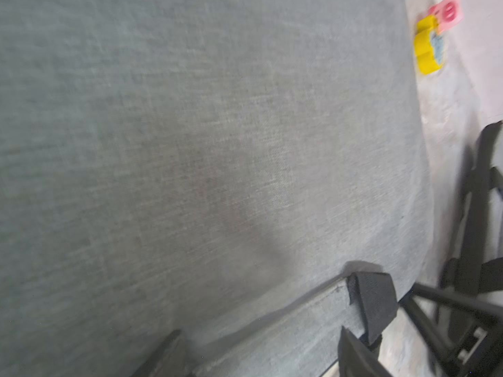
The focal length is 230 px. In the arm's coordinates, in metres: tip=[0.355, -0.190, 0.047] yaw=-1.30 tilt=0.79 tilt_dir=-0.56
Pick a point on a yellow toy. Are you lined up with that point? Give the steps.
Yellow toy: at (429, 44)
Where the gripper would land, going straight down: (244, 316)
Gap right in the image: about 0.237 m
Gap up in the image: about 0.219 m
Image right, in the arm's axes = (cos(yaw), sin(yaw)) = (cos(-1.30), sin(-1.30)) = (0.267, -0.964)
Image up, in the arm's axes = (-sin(yaw), cos(yaw)) = (0.964, 0.267)
Move = gap right * image right + gap up * image up = 0.237 * (0.267, -0.964) + 0.219 * (0.964, 0.267) = (0.274, -0.170) m
New position = tip + move = (0.355, -0.190) + (0.274, -0.170) = (0.629, -0.360) m
Length of the move = sqrt(0.274^2 + (-0.170)^2) = 0.322 m
Lined up (within 0.02 m)? 0.322 >= 0.02, so no
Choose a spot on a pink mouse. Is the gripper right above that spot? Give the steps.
Pink mouse: at (447, 12)
Where the gripper would land, going straight down: (244, 316)
Gap right in the image: about 0.265 m
Gap up in the image: about 0.258 m
Image right, in the arm's axes = (cos(yaw), sin(yaw)) = (cos(-1.30), sin(-1.30)) = (0.267, -0.964)
Image up, in the arm's axes = (-sin(yaw), cos(yaw)) = (0.964, 0.267)
Move = gap right * image right + gap up * image up = 0.265 * (0.267, -0.964) + 0.258 * (0.964, 0.267) = (0.319, -0.187) m
New position = tip + move = (0.355, -0.190) + (0.319, -0.187) = (0.674, -0.377) m
Length of the move = sqrt(0.319^2 + (-0.187)^2) = 0.370 m
Lined up (within 0.02 m)? 0.370 >= 0.02, so no
